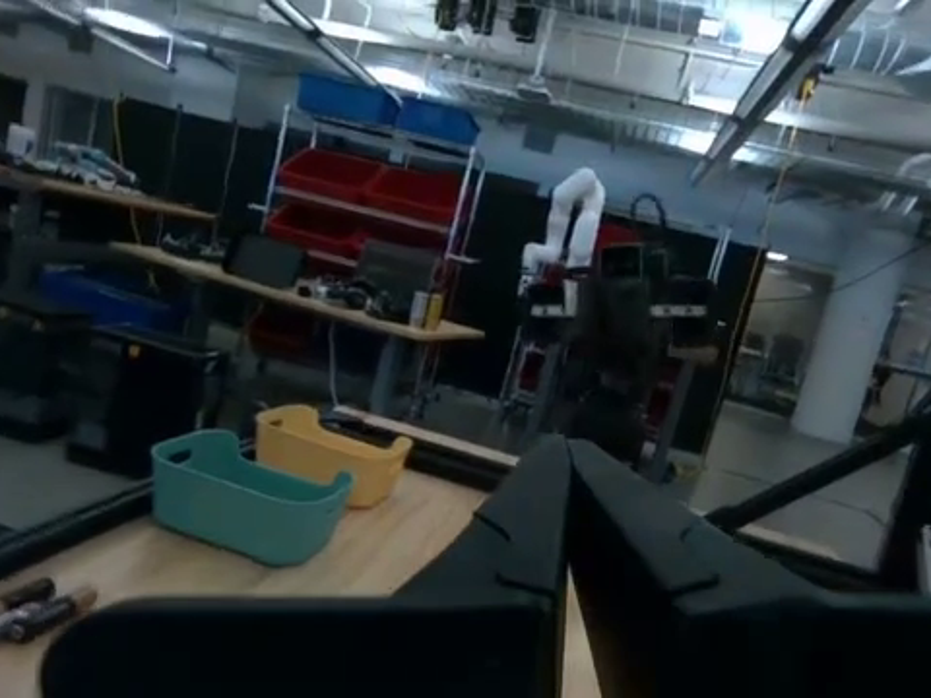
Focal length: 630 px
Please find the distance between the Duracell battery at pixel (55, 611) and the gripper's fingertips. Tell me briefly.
roughly 403 millimeters
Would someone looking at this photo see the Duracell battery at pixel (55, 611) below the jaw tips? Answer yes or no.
Yes.
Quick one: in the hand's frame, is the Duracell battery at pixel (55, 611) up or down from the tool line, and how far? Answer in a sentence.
Move the gripper 214 millimeters down.
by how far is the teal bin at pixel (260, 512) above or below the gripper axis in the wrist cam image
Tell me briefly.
Just 225 millimeters down.
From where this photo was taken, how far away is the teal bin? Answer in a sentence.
That's 487 millimeters.
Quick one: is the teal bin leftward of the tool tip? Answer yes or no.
Yes.
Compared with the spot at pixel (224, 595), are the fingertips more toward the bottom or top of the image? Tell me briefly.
The fingertips are nearer the top of the image than the spot at pixel (224, 595).
